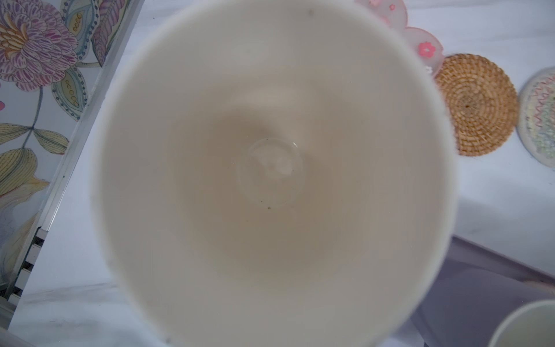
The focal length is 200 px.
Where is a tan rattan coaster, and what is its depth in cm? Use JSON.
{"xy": [478, 92], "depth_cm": 21.6}
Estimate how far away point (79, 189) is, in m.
0.224
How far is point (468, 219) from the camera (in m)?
0.210
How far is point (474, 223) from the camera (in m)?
0.209
